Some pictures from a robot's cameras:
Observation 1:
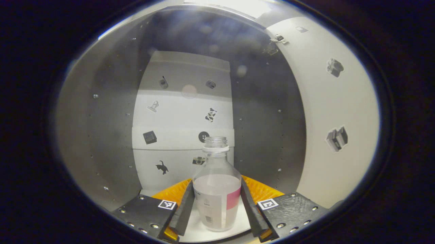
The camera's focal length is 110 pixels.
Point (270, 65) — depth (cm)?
11.3
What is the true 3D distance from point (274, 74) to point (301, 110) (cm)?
6.5
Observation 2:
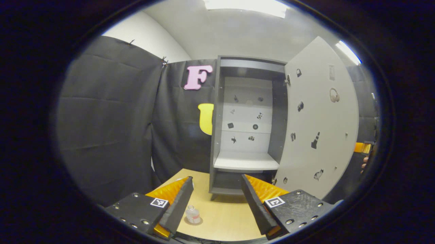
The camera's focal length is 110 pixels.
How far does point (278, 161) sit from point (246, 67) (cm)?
28.6
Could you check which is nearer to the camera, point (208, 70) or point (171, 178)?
point (171, 178)
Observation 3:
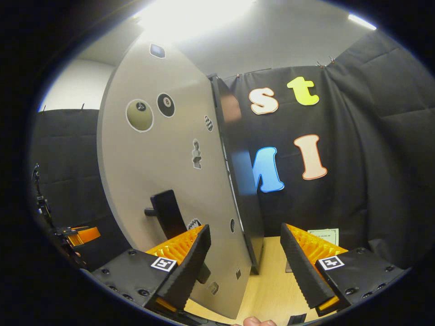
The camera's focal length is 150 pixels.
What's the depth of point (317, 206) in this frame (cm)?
70.4
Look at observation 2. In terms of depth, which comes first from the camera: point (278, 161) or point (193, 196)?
point (278, 161)
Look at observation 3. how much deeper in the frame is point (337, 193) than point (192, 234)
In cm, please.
52.3
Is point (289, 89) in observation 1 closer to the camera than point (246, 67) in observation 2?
yes
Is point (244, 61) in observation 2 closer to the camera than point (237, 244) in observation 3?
yes
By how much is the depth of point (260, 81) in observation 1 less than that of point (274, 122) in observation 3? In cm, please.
68.7
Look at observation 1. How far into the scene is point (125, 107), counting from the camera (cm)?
9.6
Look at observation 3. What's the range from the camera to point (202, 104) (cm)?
34.2
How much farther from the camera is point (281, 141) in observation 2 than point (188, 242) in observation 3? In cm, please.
13.9
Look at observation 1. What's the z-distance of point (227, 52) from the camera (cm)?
17.3
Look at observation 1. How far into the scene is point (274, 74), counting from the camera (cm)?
11.1
